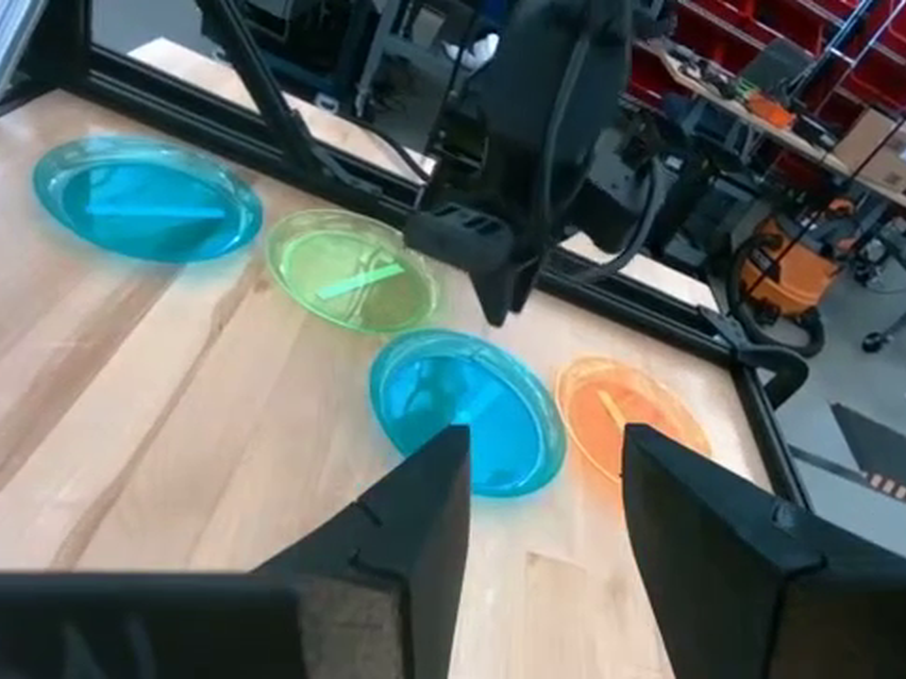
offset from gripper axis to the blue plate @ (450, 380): 0.038 m left; 0.138 m down
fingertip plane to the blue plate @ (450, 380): 0.340 m
